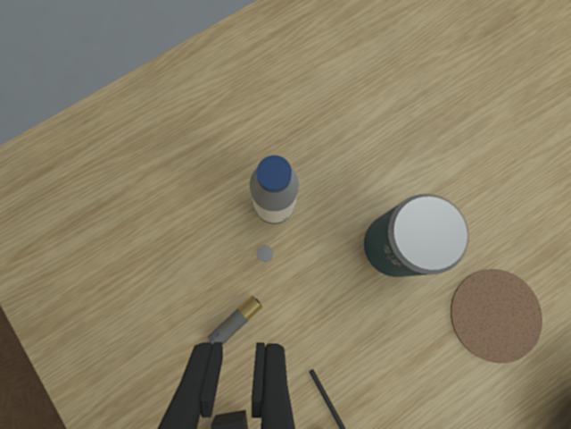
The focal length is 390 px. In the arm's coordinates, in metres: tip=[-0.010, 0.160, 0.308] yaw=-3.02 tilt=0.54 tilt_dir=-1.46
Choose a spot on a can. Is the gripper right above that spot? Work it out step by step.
Can: at (417, 238)
Spot straight below the gripper: (266, 302)
Gap right in the picture: about 0.137 m
Gap up in the picture: about 0.061 m
Picture right, in the arm's axes = (cos(yaw), sin(yaw)) = (cos(-3.02), sin(-3.02)) = (-0.993, -0.121)
Picture up, in the arm's axes = (-sin(yaw), cos(yaw)) = (0.121, -0.993)
Move = gap right * picture right + gap up * picture up = 0.137 * (-0.993, -0.121) + 0.061 * (0.121, -0.993) = (-0.129, -0.077) m
Target = tip + move = (-0.010, 0.160) + (-0.129, -0.077) = (-0.139, 0.083) m
Distance to move = sqrt((-0.129)^2 + (-0.077)^2) = 0.150 m
Lined up (within 0.02 m)? 0.150 >= 0.02, so no
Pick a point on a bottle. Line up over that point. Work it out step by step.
Bottle: at (274, 189)
Spot straight below the gripper: (266, 302)
Gap right in the picture: about 0.008 m
Gap up in the picture: about 0.098 m
Picture right, in the arm's axes = (cos(yaw), sin(yaw)) = (cos(-3.02), sin(-3.02)) = (-0.993, -0.121)
Picture up, in the arm's axes = (-sin(yaw), cos(yaw)) = (0.121, -0.993)
Move = gap right * picture right + gap up * picture up = 0.008 * (-0.993, -0.121) + 0.098 * (0.121, -0.993) = (0.004, -0.098) m
Target = tip + move = (-0.010, 0.160) + (0.004, -0.098) = (-0.006, 0.062) m
Distance to move = sqrt(0.004^2 + (-0.098)^2) = 0.098 m
Lined up already (within 0.02 m)? 0.098 >= 0.02, so no
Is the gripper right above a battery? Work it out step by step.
Battery: at (235, 321)
Spot straight below the gripper: (266, 302)
Gap right in the picture: about -0.032 m
Gap up in the picture: about -0.019 m
Picture right, in the arm's axes = (cos(yaw), sin(yaw)) = (cos(-3.02), sin(-3.02)) = (-0.993, -0.121)
Picture up, in the arm's axes = (-sin(yaw), cos(yaw)) = (0.121, -0.993)
Move = gap right * picture right + gap up * picture up = -0.032 * (-0.993, -0.121) + (-0.019) * (0.121, -0.993) = (0.029, 0.023) m
Target = tip + move = (-0.010, 0.160) + (0.029, 0.023) = (0.019, 0.183) m
Distance to move = sqrt(0.029^2 + 0.023^2) = 0.037 m
Lined up (within 0.02 m)? 0.037 >= 0.02, so no
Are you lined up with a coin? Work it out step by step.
Coin: at (265, 253)
Spot straight below the gripper: (266, 302)
Gap right in the picture: about -0.001 m
Gap up in the picture: about 0.055 m
Picture right, in the arm's axes = (cos(yaw), sin(yaw)) = (cos(-3.02), sin(-3.02)) = (-0.993, -0.121)
Picture up, in the arm's axes = (-sin(yaw), cos(yaw)) = (0.121, -0.993)
Move = gap right * picture right + gap up * picture up = -0.001 * (-0.993, -0.121) + 0.055 * (0.121, -0.993) = (0.008, -0.054) m
Target = tip + move = (-0.010, 0.160) + (0.008, -0.054) = (-0.002, 0.106) m
Distance to move = sqrt(0.008^2 + (-0.054)^2) = 0.055 m
Lined up (within 0.02 m)? 0.055 >= 0.02, so no
